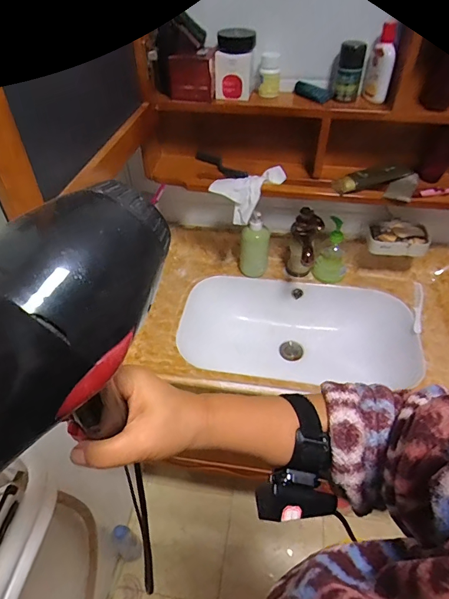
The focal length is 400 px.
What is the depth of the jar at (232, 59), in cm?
78.7
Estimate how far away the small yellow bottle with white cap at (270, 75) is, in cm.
80.1
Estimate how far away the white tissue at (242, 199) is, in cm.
89.1
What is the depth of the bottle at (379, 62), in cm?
76.0
